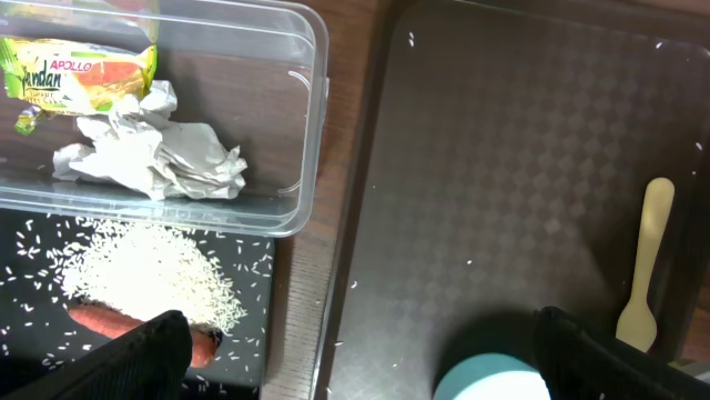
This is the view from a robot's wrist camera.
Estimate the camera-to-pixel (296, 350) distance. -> roughly 0.321 m
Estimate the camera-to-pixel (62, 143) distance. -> roughly 0.300 m
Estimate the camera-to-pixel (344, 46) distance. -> roughly 0.295 m
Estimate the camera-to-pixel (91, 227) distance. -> roughly 0.310 m
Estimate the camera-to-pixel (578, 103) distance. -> roughly 0.296 m
